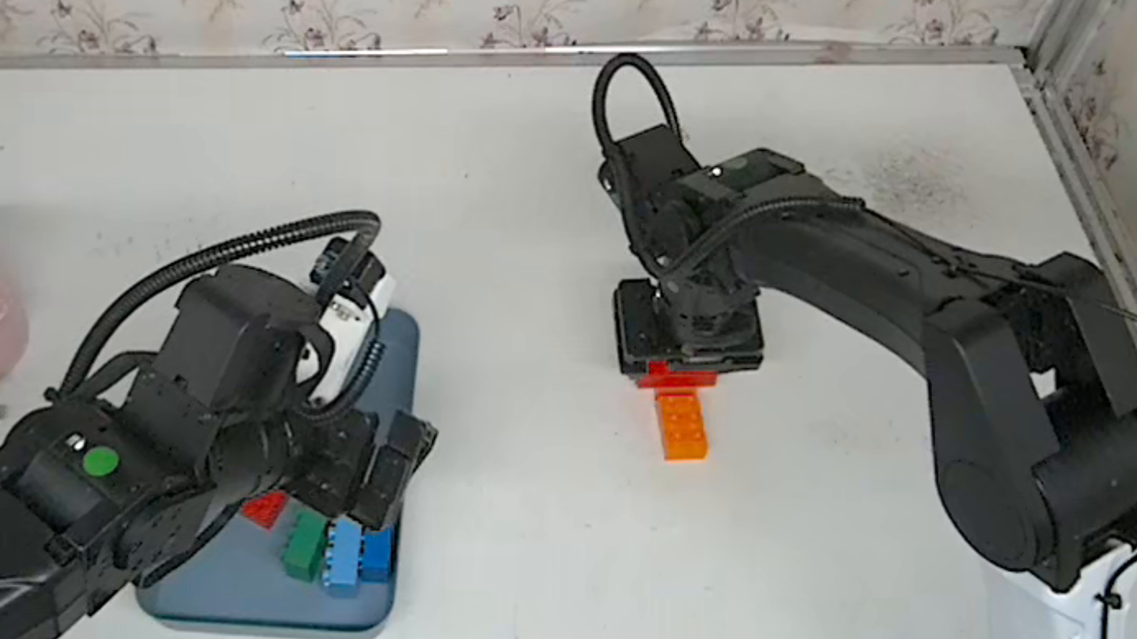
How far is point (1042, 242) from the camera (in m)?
1.113
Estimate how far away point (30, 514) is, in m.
0.510
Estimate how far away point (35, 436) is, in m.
0.539
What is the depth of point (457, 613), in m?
0.874
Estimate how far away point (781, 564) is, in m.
0.907
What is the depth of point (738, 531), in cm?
91.3
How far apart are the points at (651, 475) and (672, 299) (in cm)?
18.5
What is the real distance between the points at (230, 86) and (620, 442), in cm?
54.2
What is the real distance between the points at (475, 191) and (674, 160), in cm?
33.3
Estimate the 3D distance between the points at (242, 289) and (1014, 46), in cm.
100.6
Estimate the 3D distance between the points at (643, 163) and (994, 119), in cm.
57.6
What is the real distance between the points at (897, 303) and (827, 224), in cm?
8.1
